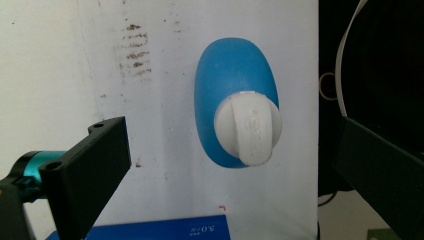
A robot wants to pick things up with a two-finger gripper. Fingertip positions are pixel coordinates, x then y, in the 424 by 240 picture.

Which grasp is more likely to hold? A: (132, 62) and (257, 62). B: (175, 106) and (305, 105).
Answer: B

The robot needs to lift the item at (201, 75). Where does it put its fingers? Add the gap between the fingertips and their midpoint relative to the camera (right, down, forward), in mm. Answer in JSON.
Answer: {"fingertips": [[190, 109], [292, 103]], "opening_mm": 58, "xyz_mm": [17, -8, 122]}

